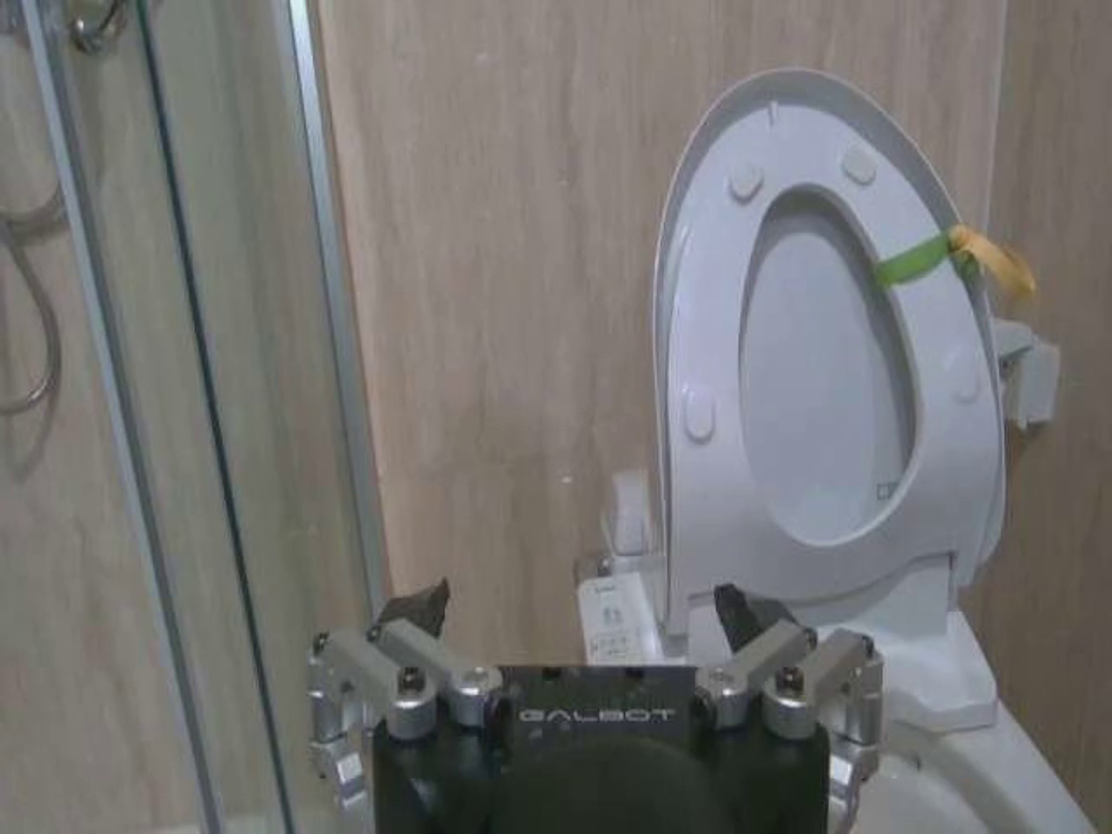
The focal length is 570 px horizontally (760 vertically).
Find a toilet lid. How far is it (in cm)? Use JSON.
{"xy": [831, 430], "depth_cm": 68.9}
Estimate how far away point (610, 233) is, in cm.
91.6
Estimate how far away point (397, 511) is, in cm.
97.6
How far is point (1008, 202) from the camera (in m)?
0.923
